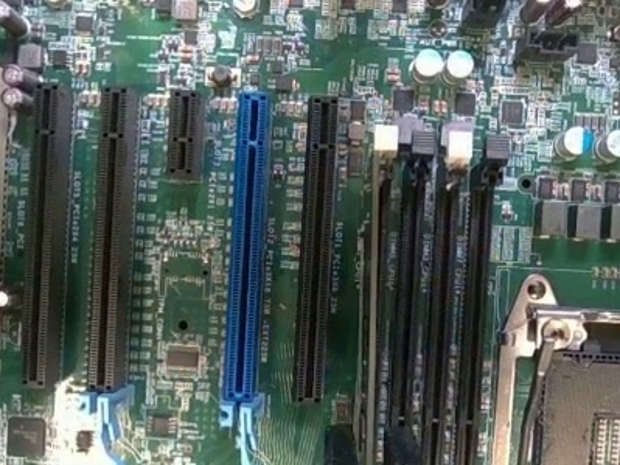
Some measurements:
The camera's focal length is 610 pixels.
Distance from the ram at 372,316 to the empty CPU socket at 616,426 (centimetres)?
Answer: about 8.3 centimetres
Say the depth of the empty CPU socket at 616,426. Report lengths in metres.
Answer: about 0.181 metres
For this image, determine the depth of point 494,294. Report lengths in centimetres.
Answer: about 18.4 centimetres
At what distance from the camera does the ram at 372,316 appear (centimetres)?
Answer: about 17.9 centimetres
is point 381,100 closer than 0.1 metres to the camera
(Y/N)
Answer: N
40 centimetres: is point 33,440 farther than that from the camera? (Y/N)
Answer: N
